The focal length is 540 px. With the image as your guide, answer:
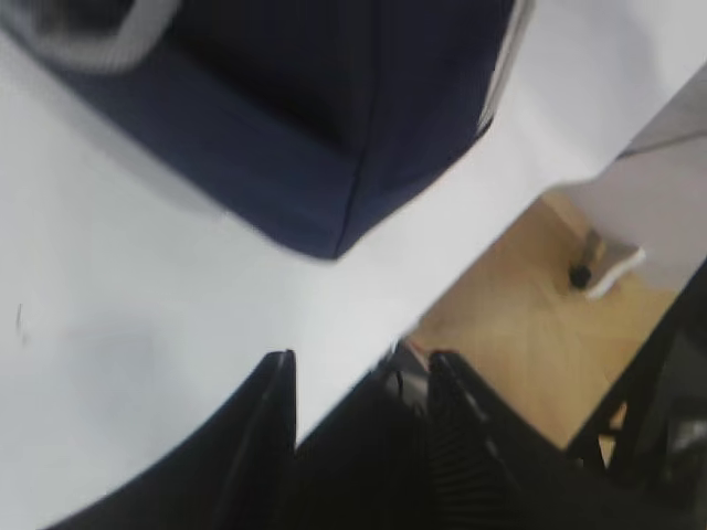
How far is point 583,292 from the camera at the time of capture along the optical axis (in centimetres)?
136.3

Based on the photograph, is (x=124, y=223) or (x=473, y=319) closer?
(x=124, y=223)

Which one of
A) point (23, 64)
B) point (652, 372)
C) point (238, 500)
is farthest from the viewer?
point (652, 372)

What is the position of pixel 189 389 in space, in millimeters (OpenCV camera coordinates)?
(-97, 84, 323)

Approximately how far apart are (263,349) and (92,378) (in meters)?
0.10

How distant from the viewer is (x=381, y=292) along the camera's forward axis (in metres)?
0.38

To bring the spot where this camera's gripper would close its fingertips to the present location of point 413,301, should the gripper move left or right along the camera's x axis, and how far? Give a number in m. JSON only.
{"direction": "right", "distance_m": 0.040}

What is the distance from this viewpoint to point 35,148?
0.990 ft

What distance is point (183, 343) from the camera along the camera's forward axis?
324mm

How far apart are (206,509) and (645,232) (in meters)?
1.29

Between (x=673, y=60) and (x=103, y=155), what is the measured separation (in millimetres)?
489

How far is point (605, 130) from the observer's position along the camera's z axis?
46.1 centimetres

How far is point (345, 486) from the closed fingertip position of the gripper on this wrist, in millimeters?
683

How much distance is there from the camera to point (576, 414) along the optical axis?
1.34 m

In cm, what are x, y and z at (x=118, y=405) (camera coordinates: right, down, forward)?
(-13.2, 9.0, 30.8)

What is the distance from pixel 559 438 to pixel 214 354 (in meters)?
1.20

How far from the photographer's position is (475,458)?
8.3 cm

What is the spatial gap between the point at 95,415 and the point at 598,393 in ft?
4.38

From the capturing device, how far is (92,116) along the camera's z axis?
1.028ft

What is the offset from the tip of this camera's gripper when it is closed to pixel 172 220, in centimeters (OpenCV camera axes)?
(-11.0, -4.8, 20.6)

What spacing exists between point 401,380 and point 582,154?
0.62m

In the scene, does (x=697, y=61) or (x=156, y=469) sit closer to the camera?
(x=156, y=469)

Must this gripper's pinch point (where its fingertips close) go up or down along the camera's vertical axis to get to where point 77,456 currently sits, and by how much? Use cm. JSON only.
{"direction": "down", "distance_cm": 8.3}

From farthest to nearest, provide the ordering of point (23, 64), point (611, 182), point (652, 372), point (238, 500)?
point (611, 182) → point (652, 372) → point (23, 64) → point (238, 500)

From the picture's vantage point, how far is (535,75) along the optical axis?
1.439ft

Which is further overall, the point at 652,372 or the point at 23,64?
the point at 652,372

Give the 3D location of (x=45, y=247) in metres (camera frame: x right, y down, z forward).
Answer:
(-0.168, 0.001, 0.300)
